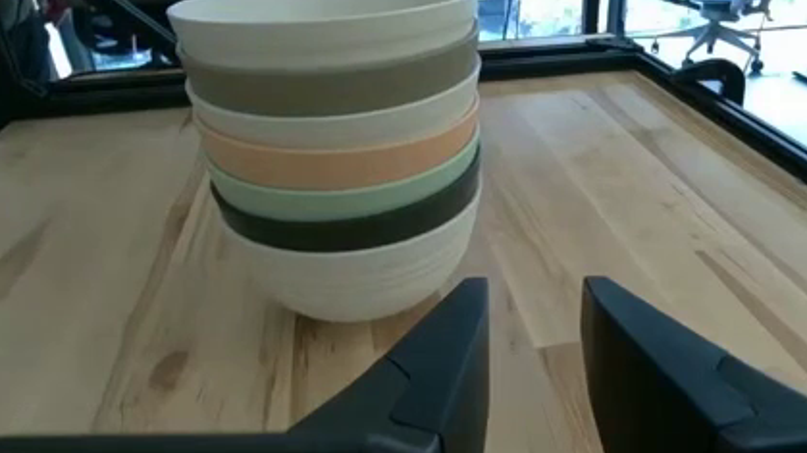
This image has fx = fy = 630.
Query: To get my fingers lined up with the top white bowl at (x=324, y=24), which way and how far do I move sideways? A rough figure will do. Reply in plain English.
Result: 75 mm left, more or less.
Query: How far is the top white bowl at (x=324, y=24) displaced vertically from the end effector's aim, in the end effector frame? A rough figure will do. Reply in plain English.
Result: Approximately 32 mm up.
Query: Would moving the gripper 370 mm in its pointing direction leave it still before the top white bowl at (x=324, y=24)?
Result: no
